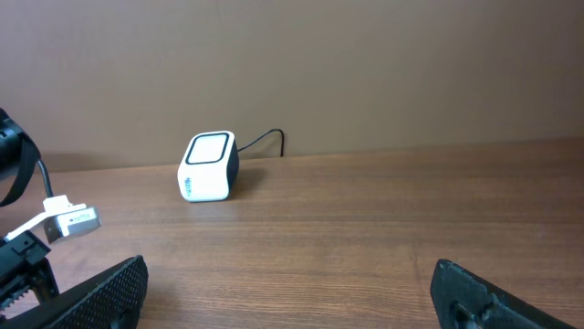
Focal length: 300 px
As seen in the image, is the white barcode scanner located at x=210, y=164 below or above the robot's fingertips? above
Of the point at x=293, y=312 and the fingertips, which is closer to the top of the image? the fingertips
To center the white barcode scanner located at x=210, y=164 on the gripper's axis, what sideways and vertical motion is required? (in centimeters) left 14 cm / down 14 cm
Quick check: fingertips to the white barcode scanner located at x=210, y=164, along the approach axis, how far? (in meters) approx. 0.38 m
